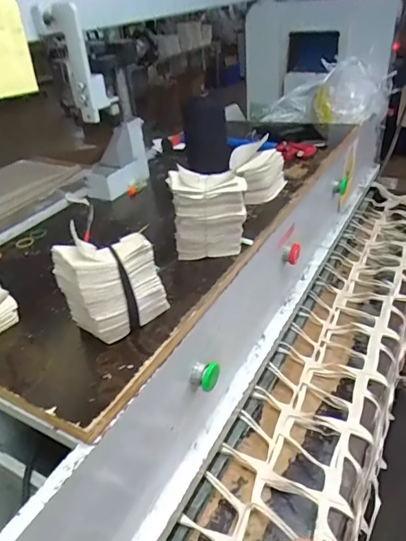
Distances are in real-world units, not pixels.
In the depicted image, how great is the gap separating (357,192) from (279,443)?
0.889m

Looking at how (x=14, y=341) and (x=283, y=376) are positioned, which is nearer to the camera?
(x=14, y=341)

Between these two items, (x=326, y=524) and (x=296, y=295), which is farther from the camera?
(x=296, y=295)

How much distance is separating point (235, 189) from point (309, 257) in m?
0.480

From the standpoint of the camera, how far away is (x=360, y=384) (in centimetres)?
70.7

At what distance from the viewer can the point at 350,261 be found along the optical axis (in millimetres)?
1055

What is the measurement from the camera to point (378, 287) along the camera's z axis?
3.079 ft

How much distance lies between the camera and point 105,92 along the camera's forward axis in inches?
31.92

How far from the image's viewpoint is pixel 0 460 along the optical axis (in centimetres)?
48.2

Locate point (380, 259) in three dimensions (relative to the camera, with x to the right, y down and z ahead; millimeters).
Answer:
(428, -27, 1046)

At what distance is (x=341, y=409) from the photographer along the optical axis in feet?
2.286

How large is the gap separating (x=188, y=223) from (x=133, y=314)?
167 mm

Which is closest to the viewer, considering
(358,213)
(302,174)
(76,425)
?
(76,425)

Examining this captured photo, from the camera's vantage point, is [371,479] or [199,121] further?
[199,121]

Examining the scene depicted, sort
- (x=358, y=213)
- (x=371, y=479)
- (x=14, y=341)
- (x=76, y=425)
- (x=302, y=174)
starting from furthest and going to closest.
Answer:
(x=358, y=213) > (x=302, y=174) > (x=371, y=479) > (x=14, y=341) > (x=76, y=425)

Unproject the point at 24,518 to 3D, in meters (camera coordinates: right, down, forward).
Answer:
(-0.144, 0.200, 0.350)

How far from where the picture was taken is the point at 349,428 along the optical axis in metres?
0.636

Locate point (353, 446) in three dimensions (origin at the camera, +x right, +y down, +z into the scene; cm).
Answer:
(21.8, 25.6, 62.9)

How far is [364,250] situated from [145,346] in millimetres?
774

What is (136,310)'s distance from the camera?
0.487 meters

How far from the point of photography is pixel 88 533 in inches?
22.50

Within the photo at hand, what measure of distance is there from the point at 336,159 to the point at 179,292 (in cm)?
58.6

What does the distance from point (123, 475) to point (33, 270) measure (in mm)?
338
